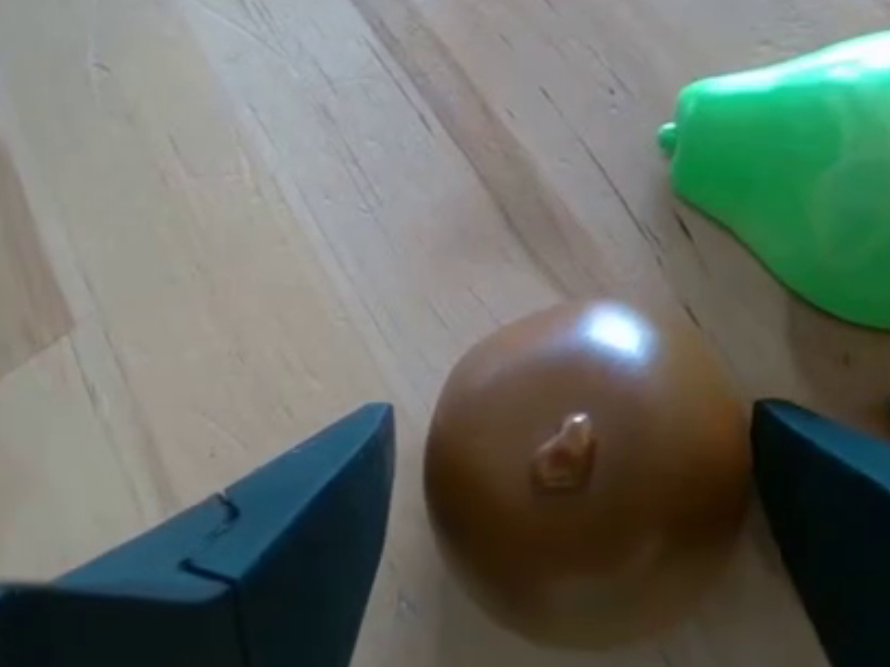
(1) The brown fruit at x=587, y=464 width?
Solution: about 4.4 cm
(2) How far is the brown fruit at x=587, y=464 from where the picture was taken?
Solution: about 8.7 cm
